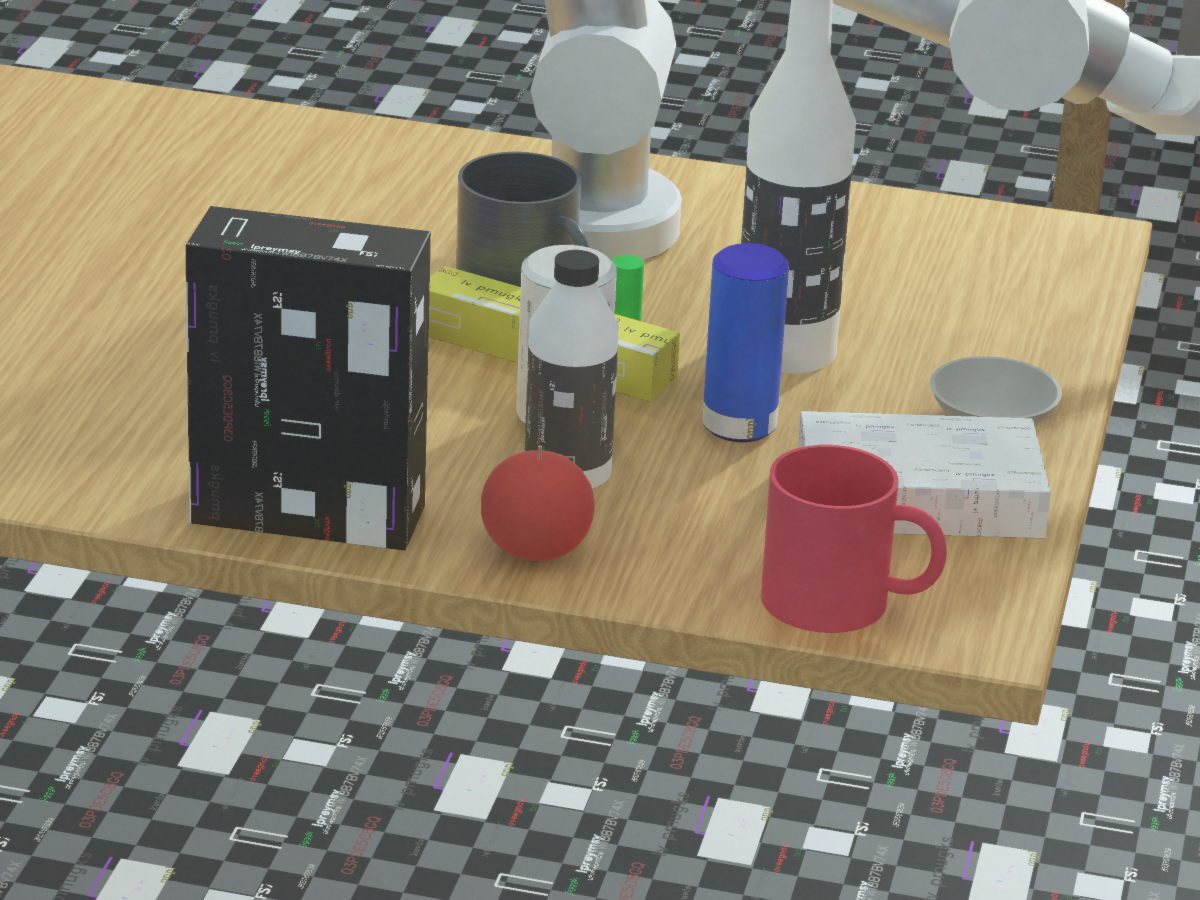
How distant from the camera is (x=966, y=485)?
2.399m

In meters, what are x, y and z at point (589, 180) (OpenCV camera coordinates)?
(-0.008, -0.207, 2.739)

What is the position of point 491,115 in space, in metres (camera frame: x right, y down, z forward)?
(-0.141, -0.433, 4.627)

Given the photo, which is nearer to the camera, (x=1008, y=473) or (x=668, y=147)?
(x=1008, y=473)

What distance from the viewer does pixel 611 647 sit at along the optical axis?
91.10 inches

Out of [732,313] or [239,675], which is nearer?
[732,313]

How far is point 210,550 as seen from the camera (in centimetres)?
235.6

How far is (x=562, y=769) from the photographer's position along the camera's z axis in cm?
333.4

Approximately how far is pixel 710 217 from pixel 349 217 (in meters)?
0.286

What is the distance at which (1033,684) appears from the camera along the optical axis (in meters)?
2.256

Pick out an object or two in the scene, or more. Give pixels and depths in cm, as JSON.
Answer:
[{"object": "mug", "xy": [837, 539], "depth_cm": 226.5}, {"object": "bottle", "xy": [573, 369], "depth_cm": 239.8}]

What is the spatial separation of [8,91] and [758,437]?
32.42 inches

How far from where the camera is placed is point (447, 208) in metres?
2.826

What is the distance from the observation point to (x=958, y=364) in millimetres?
2576

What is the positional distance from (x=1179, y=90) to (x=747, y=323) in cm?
39.0

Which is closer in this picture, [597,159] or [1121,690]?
[597,159]

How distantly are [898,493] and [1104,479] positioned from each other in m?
1.502

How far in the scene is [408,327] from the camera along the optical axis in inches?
89.92
